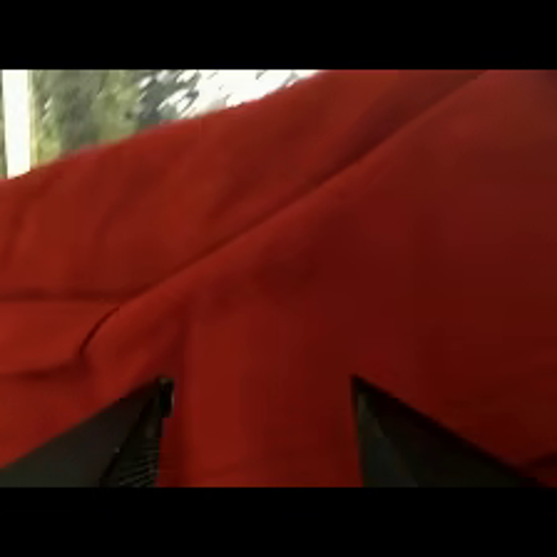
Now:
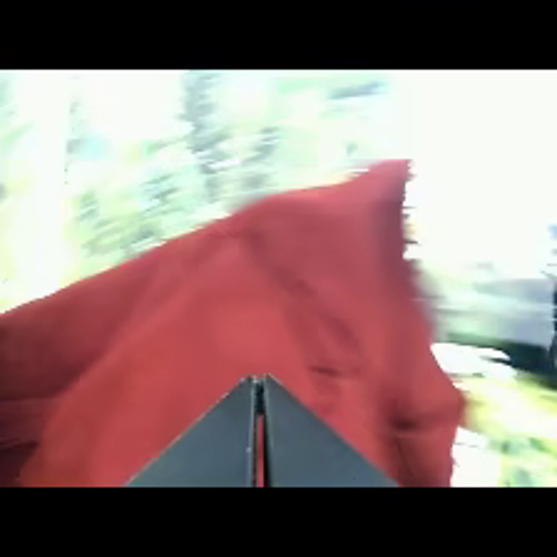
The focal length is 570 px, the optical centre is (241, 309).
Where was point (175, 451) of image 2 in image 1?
on the gripper
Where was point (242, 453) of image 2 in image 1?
on the gripper
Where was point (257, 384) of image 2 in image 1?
on the gripper
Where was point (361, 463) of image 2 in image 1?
on the gripper
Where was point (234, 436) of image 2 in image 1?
on the gripper
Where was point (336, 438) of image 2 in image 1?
on the gripper
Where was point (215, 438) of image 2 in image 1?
on the gripper
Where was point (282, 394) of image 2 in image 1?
on the gripper
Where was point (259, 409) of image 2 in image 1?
on the gripper
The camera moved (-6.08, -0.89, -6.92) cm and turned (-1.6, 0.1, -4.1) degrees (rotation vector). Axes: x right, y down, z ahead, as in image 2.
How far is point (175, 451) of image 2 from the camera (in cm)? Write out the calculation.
In image 1: it moves with the camera, so can't triangulate
Estimated depth ≈ 11.5 cm
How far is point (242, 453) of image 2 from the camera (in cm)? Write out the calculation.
In image 1: it moves with the camera, so can't triangulate
Estimated depth ≈ 11.8 cm
